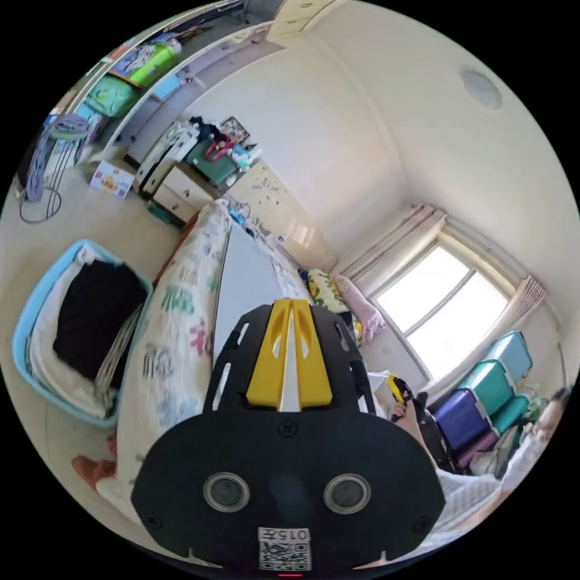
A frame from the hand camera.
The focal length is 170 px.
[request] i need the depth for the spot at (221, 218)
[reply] Looks like 1097 millimeters.
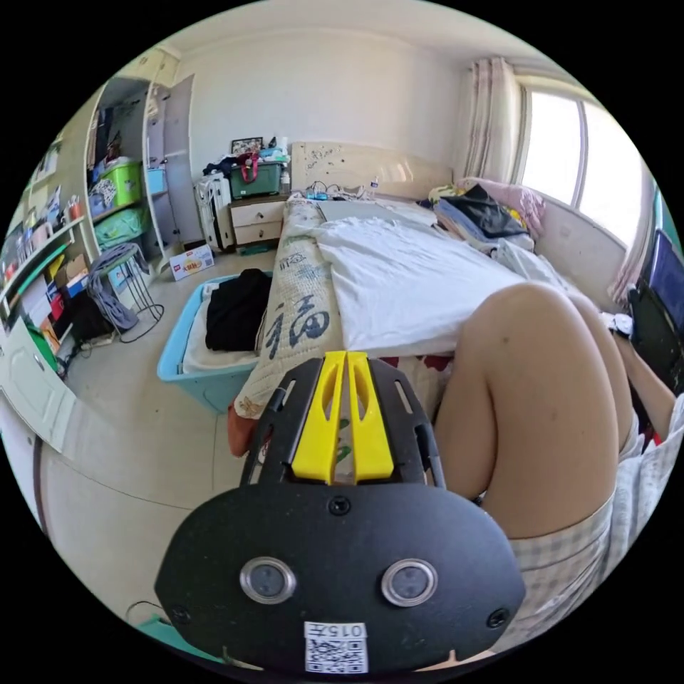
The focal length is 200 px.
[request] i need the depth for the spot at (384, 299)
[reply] Looks like 271 millimeters.
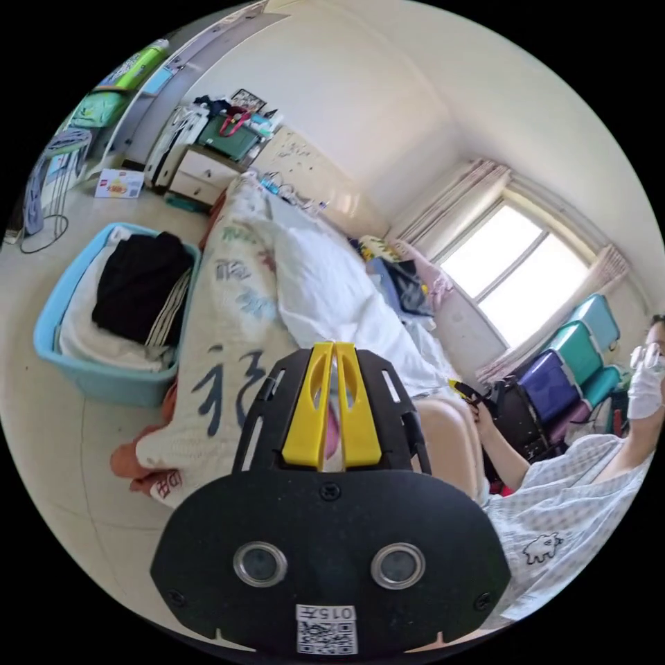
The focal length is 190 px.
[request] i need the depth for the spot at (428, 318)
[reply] Looks like 896 millimeters.
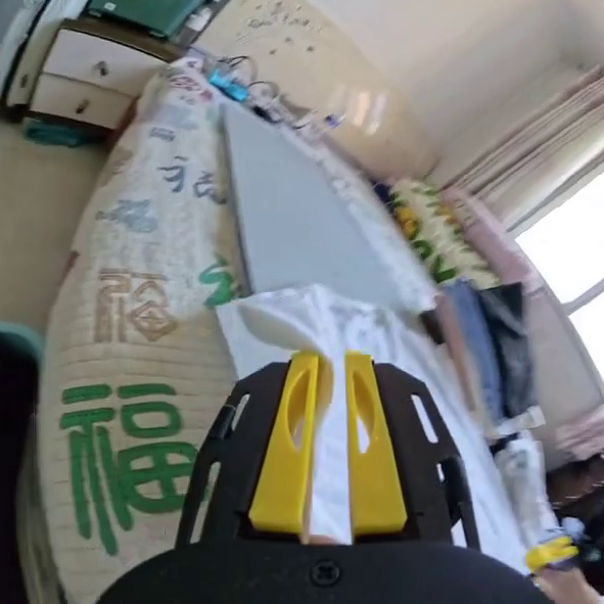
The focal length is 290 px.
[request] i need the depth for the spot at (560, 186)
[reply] Looks like 1526 millimeters.
